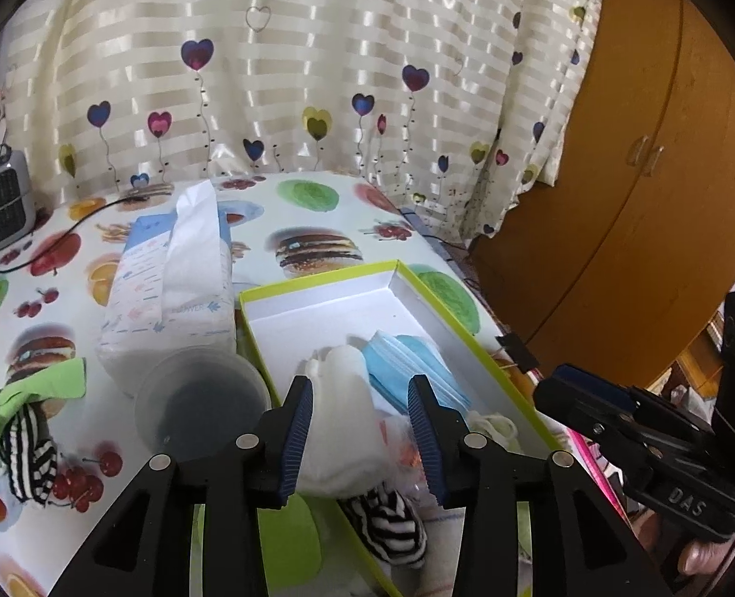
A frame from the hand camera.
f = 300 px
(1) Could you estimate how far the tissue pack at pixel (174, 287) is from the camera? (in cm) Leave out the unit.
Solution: 13
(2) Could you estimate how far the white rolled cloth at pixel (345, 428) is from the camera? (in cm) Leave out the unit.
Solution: 14
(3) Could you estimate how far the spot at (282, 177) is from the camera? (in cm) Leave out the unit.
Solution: 43
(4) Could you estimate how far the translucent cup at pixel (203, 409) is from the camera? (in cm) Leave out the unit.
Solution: 12
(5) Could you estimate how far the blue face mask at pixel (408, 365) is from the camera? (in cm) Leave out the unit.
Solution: 19
